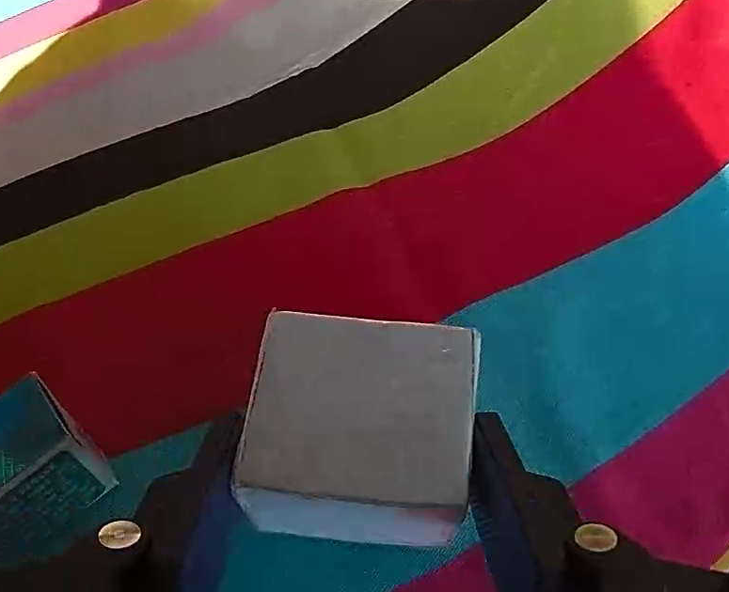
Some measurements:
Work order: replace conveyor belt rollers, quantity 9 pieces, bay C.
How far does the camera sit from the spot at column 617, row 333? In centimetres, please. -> Close to 16.9 centimetres.
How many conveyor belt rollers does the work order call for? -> The work order calls for 9 pieces.
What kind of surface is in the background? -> Multicoloured striped fabric
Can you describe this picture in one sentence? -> A gripper's two dark jaws are on either side of a plain greyish box above a colourful striped cloth, with part of another box at the left edge.
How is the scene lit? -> Mostly shaded, with brighter patches near the top
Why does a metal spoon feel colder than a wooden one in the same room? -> Metal conducts heat away from your hand faster than wood does.
